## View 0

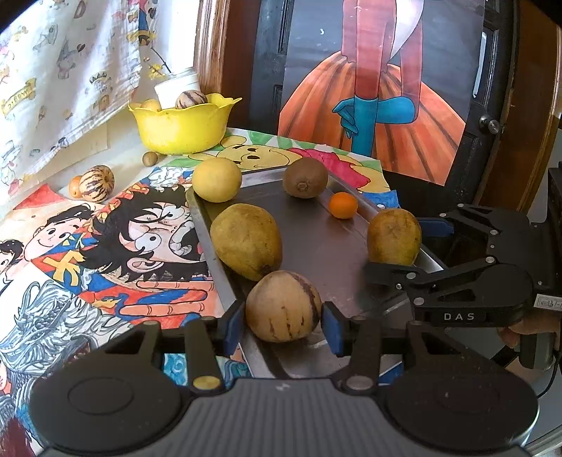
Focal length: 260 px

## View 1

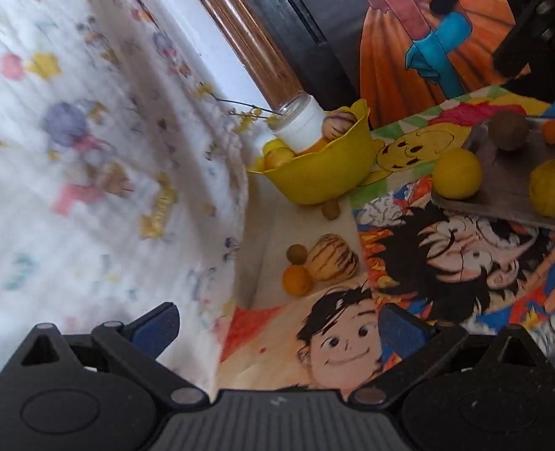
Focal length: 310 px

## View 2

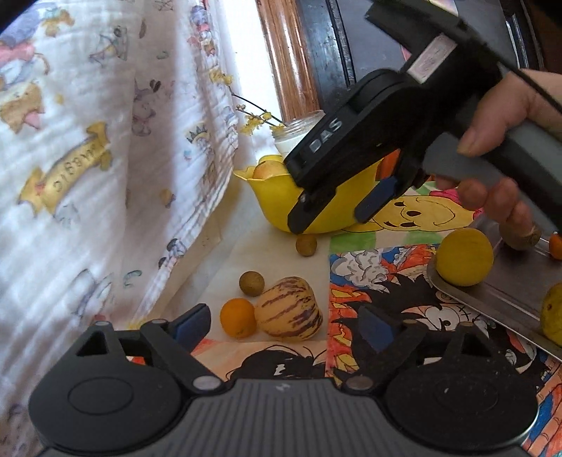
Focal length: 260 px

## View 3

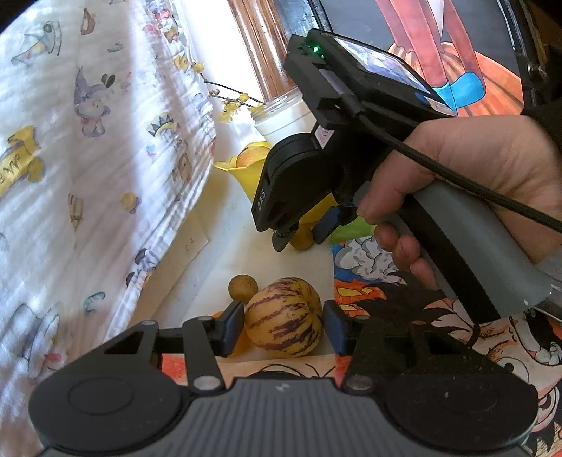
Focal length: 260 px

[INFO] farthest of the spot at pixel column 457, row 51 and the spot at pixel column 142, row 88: The spot at pixel column 457, row 51
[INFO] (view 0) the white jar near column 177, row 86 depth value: 35.7 cm
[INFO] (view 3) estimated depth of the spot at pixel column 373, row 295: 18.8 cm
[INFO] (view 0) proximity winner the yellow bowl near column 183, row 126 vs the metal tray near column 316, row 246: The metal tray
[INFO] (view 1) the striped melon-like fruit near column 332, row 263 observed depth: 30.1 cm
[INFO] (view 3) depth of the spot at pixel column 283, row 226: 20.2 cm
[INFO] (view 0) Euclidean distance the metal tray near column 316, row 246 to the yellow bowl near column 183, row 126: 30.3 cm
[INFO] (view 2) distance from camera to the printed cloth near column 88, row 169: 10.8 cm
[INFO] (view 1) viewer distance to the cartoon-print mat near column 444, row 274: 25.0 cm
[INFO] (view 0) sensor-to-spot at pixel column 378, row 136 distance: 72.3 cm
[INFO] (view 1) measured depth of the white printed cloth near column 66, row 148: 16.1 cm
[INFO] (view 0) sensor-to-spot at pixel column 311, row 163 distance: 31.1 cm
